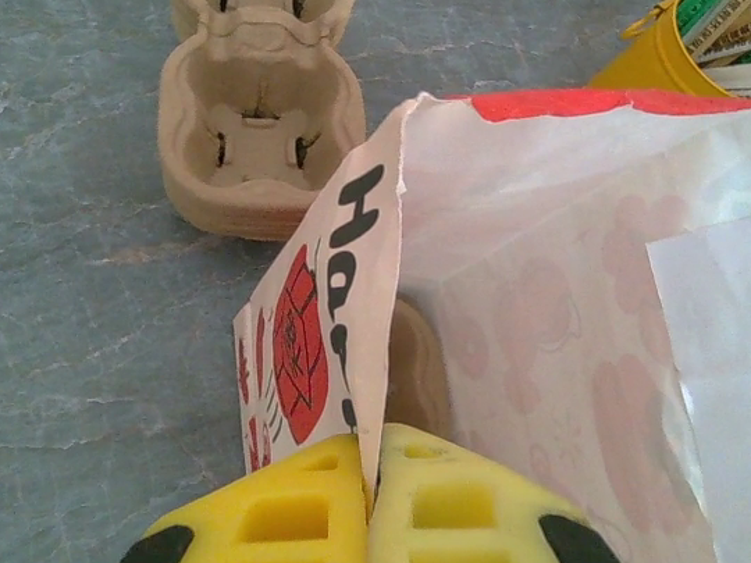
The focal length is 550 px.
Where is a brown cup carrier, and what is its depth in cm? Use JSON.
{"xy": [262, 113], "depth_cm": 33.1}
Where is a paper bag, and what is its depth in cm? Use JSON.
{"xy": [611, 263], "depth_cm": 17.8}
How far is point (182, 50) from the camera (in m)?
0.284
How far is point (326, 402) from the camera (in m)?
0.105
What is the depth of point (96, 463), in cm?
29.0
